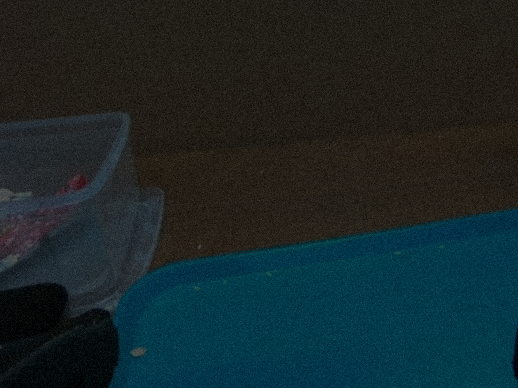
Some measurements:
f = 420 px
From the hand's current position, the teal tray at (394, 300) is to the right.
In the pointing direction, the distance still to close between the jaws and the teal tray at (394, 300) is 7 in.
